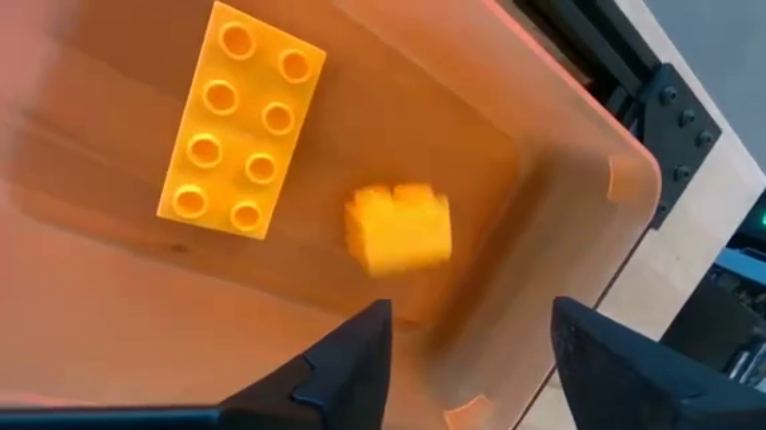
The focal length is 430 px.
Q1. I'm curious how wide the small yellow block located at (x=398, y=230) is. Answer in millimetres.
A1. 41 millimetres

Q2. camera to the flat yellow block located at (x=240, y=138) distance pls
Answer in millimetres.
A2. 128 millimetres

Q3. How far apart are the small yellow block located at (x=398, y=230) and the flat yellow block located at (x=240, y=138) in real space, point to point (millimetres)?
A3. 59 millimetres

